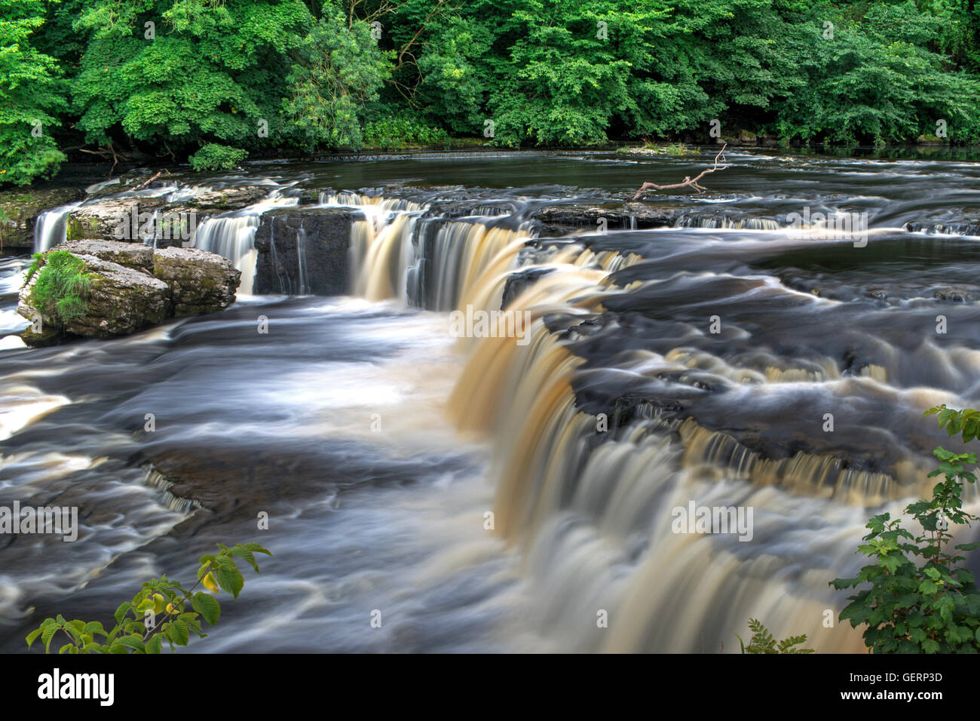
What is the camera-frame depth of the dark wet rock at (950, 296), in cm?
712.1
